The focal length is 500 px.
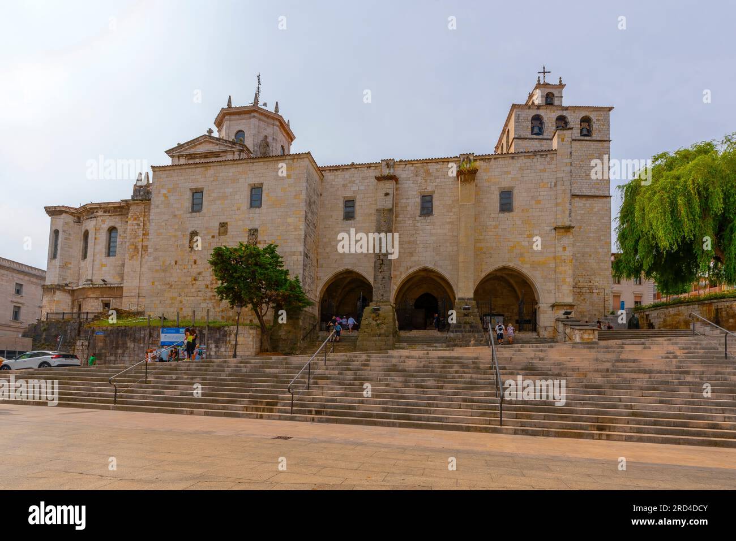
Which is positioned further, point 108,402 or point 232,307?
point 232,307

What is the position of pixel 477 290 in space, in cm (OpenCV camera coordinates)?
(628, 114, 2839)

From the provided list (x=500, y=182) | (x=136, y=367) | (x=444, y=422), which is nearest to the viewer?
(x=444, y=422)

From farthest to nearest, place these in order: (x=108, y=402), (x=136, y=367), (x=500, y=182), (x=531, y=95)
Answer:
(x=531, y=95) > (x=500, y=182) > (x=136, y=367) > (x=108, y=402)

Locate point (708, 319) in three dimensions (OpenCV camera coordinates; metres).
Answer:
(14.81, 2.12, 21.53)

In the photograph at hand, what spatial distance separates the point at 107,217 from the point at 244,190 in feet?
39.2

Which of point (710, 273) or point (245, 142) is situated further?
point (245, 142)

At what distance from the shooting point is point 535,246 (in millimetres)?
24797

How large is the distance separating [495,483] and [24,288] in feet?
163

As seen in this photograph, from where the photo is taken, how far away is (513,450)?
789cm

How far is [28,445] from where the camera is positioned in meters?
6.81

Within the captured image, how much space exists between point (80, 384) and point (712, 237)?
24.4 metres

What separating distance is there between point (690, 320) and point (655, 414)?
552 inches

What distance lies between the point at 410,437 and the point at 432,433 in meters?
0.99

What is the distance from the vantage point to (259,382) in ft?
47.7

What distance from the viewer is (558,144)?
83.5 ft

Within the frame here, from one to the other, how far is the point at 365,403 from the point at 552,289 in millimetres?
15049

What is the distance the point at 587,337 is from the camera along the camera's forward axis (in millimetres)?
19516

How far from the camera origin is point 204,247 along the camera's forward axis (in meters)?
26.7

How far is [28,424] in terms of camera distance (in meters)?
9.34

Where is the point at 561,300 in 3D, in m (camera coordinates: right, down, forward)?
(9.38, 1.45, 23.94)

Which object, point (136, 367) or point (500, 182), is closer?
point (136, 367)
